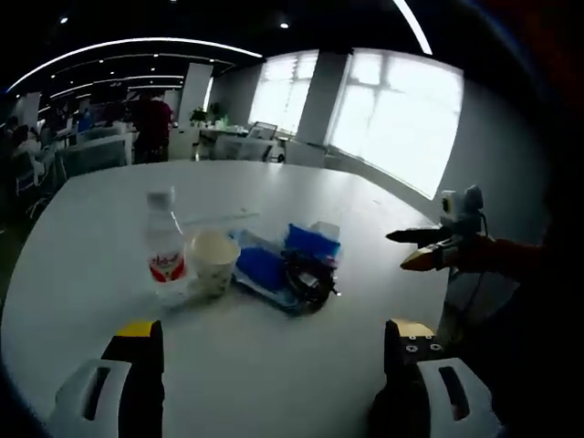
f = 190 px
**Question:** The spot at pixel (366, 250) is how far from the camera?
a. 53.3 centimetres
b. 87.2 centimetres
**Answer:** a

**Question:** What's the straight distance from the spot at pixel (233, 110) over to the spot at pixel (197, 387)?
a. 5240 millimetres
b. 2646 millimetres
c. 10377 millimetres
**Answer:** a

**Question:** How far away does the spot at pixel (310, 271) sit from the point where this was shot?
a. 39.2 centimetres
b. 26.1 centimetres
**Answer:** a

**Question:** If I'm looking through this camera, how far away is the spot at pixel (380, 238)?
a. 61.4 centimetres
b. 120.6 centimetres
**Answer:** a

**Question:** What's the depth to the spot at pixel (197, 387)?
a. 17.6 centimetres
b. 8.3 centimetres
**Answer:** a

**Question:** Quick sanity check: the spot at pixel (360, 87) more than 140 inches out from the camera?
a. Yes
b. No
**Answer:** b

